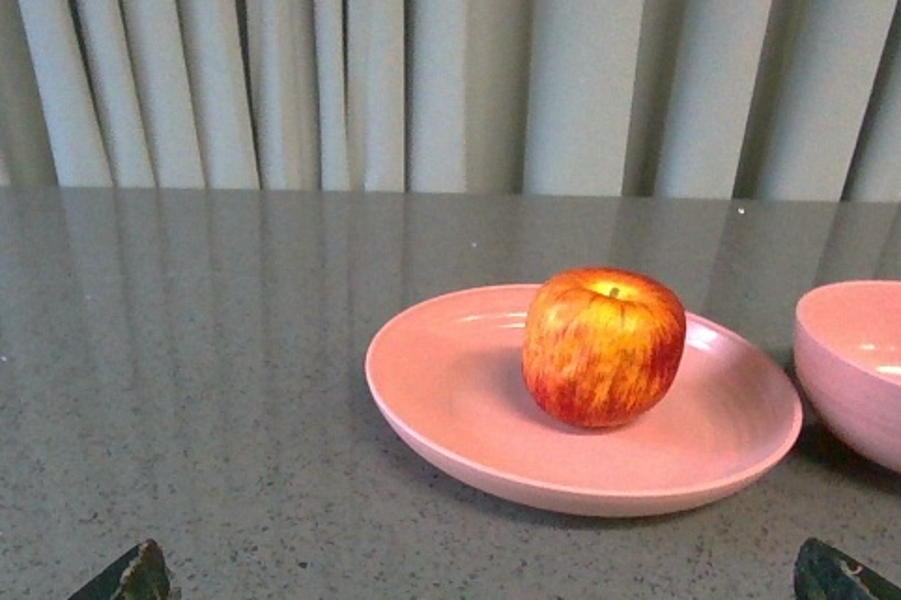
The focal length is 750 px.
Query: Were the apple exchanged with an item placed at the very middle of the picture, in which direction, right or left, would the apple be carried?
Result: left
Query: If the bowl located at <898, 356> were pushed a little toward the right edge of the frame, would it get farther from the centre?
Result: yes
Query: Splitting the image down the middle and listing items per half, on which half's list, left or right, does the apple appear?
Result: right
